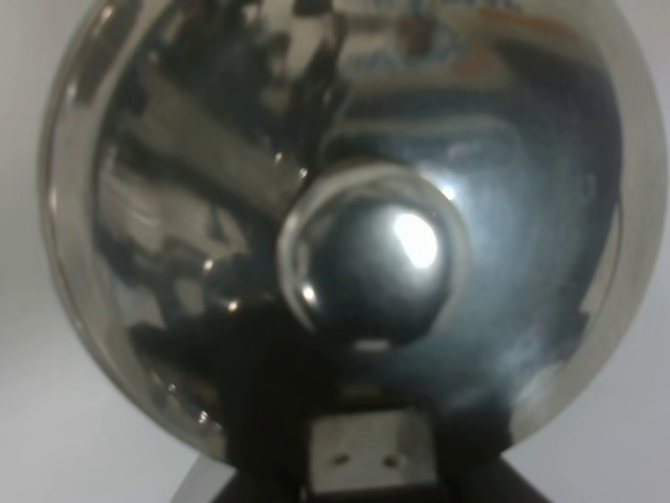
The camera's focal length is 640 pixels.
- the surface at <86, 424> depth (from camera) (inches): 13.2
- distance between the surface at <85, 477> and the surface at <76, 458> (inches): 1.1
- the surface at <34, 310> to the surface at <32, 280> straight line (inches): 0.7
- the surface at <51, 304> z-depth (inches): 10.2
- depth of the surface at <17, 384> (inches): 10.9
